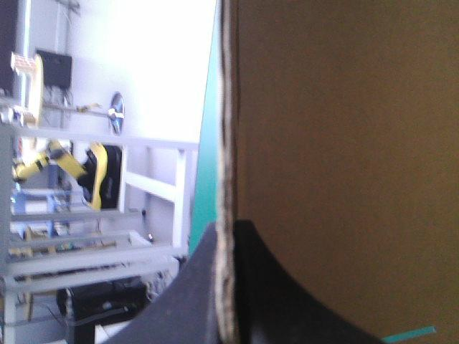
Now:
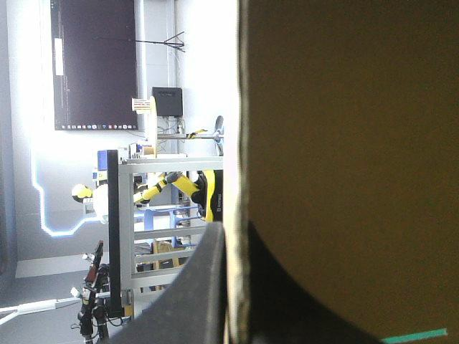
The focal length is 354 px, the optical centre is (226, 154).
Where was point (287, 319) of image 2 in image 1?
on the gripper
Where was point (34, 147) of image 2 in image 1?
out of view
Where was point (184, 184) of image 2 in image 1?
[70, 164]
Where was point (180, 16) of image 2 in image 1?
out of view
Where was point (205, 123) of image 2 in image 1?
[98, 99]
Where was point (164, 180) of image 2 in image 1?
[47, 158]
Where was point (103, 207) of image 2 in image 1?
out of view
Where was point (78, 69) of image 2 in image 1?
out of view
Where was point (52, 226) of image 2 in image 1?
out of view
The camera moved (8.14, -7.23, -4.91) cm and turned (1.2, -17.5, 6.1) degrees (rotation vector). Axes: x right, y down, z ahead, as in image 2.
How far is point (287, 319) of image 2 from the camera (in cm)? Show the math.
Same point in image 1: it moves with the camera, so can't triangulate
Depth by eye ≈ 6.5 cm
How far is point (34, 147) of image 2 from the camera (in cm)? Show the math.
Same point in image 1: out of view, so can't triangulate
Depth by eye ≈ 611.3 cm
